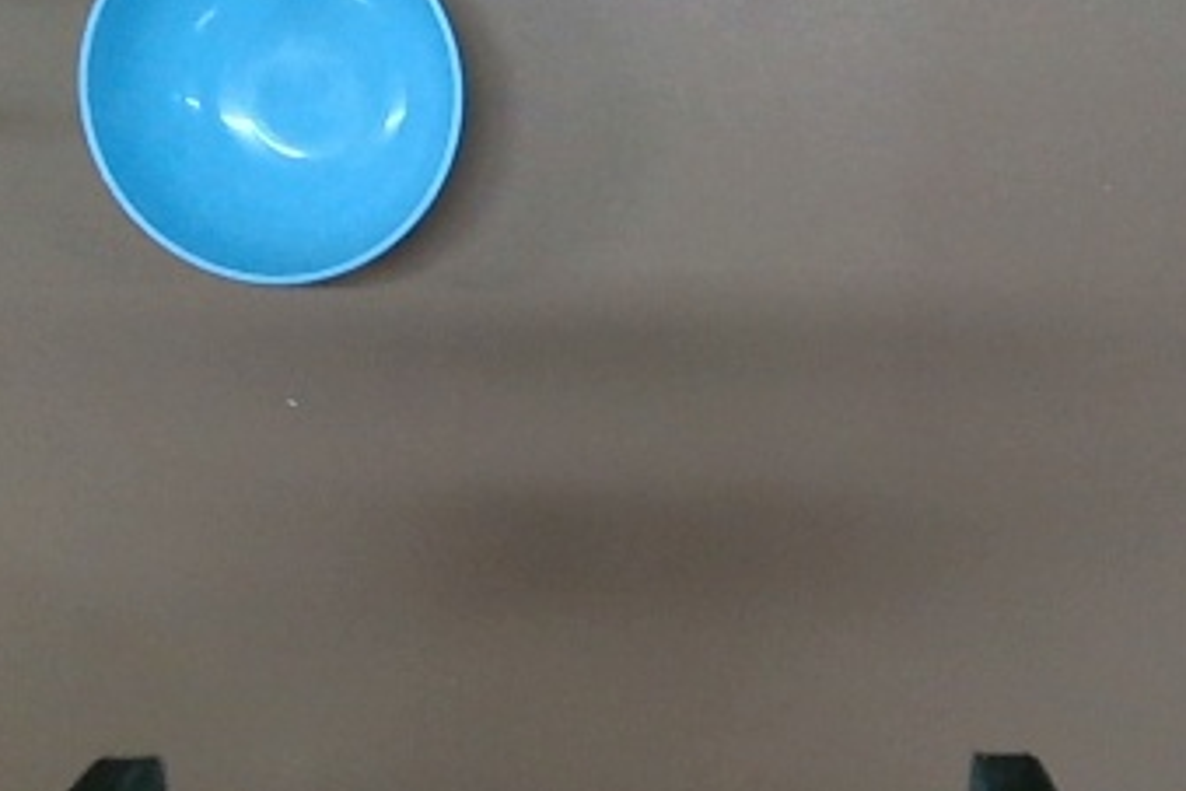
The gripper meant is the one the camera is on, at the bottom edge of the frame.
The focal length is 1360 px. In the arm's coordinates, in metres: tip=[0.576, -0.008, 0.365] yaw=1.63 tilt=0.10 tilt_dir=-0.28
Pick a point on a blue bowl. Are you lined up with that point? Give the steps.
Blue bowl: pixel (271, 61)
Spot straight below the gripper: (664, 259)
Offset right in the image ≈ -0.146 m
Offset up in the image ≈ 0.080 m
Image right, in the arm's axes = (cos(yaw), sin(yaw)) = (cos(1.63), sin(1.63)) = (-0.059, 0.998)
Image up, in the arm's axes = (-sin(yaw), cos(yaw)) = (-0.998, -0.059)
Move = offset right × image right + offset up × image up = -0.146 × (-0.059, 0.998) + 0.080 × (-0.998, -0.059) = (-0.071, -0.150) m
Goal = tip + move = (0.576, -0.008) + (-0.071, -0.150) = (0.505, -0.158) m
Length of the move = √((-0.071)² + (-0.150)²) = 0.166 m
Lined up (within 0.02 m)? 0.166 ≥ 0.02, so no
